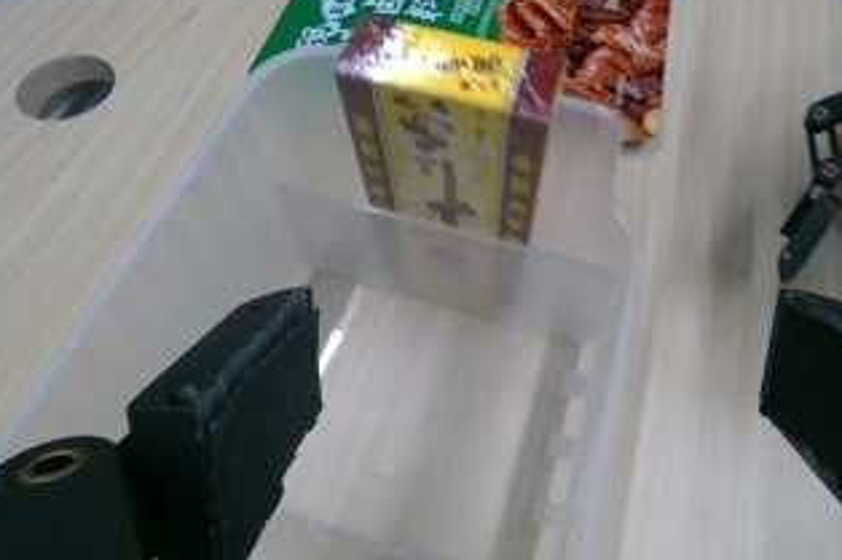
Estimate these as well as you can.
<question>Q: distance between the box at (449, 95) and the translucent plastic container at (441, 507)?
A: 1.8 inches B: 5.9 inches C: 3.2 inches</question>
<answer>B</answer>
<question>Before the grasp: does the box at (449, 95) fit within a 3.6 inches grip aperture?
A: No B: Yes</question>
<answer>B</answer>
